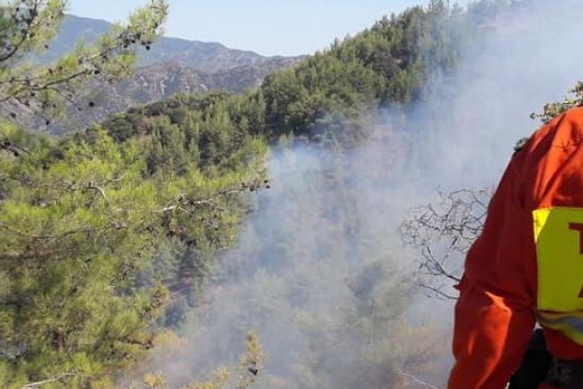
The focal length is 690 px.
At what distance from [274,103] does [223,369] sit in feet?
123

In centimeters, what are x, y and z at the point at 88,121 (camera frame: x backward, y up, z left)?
(-1009, 105, 294)

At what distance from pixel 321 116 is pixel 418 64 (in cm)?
803

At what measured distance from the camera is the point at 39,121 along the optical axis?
711cm

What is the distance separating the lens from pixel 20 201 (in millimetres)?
6748

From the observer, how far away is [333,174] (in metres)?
42.8

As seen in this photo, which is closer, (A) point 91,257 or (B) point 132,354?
(A) point 91,257

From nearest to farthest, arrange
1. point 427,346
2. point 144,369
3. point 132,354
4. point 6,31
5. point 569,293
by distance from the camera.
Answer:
point 569,293, point 6,31, point 132,354, point 144,369, point 427,346

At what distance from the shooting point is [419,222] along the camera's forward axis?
6.48 metres

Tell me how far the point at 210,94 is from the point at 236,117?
32.8 feet

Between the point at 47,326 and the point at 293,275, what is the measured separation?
23514mm

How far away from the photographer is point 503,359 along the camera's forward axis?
1136 millimetres

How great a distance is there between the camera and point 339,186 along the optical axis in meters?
41.1

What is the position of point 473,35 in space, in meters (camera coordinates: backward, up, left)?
(-54.48, 12.63, -14.47)

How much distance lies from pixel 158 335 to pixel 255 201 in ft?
86.1

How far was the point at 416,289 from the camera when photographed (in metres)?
20.1

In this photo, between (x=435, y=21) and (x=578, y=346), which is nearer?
(x=578, y=346)

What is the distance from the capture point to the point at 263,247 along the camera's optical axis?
3652 cm

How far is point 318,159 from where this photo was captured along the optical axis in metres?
42.5

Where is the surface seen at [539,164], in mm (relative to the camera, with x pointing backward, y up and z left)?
(-1124, 50, -408)

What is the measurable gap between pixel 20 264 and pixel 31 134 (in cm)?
130

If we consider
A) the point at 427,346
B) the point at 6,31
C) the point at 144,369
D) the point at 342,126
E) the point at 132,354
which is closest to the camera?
the point at 6,31

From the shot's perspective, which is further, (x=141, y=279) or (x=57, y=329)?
(x=141, y=279)
